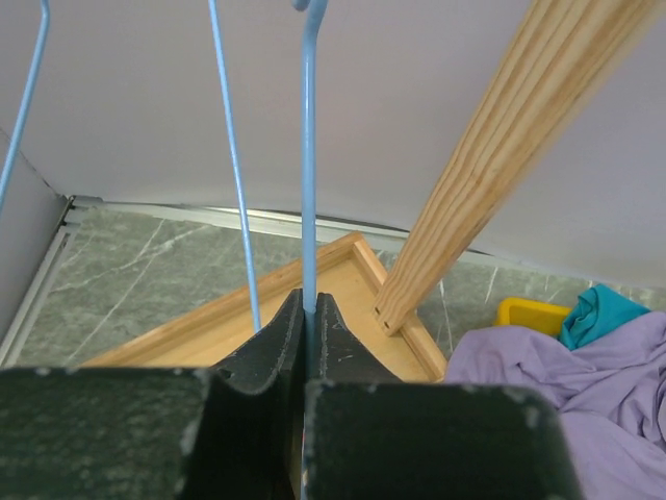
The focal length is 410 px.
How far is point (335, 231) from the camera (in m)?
0.638
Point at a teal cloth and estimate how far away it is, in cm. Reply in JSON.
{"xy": [602, 309], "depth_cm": 50.1}
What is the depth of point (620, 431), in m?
0.461
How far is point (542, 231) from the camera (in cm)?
57.1
